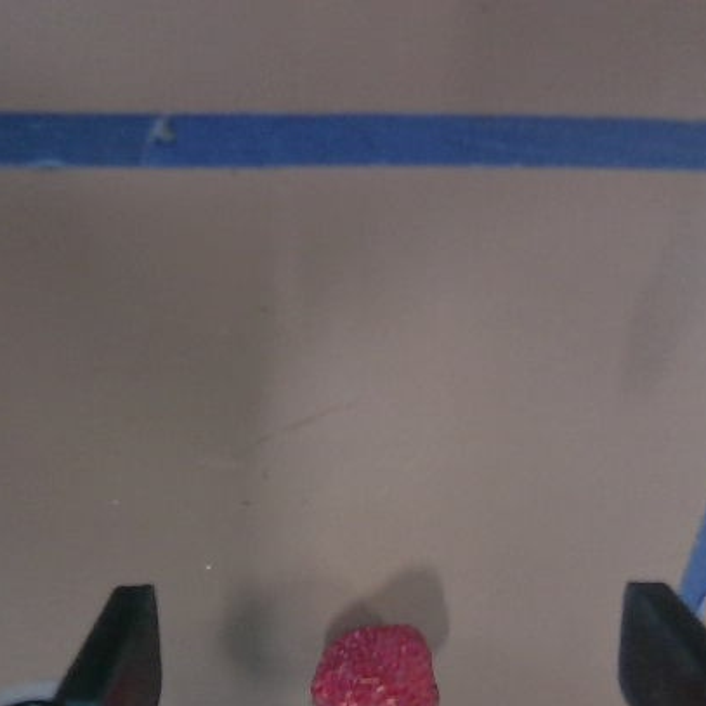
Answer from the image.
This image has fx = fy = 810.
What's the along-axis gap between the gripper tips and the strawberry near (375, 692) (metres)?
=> 0.025 metres
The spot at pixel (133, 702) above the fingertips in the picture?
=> nope
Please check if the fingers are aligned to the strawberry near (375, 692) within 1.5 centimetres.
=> nope
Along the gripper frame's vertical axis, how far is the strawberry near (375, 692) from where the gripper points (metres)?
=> down 0.033 metres
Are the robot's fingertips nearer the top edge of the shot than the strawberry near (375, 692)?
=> yep
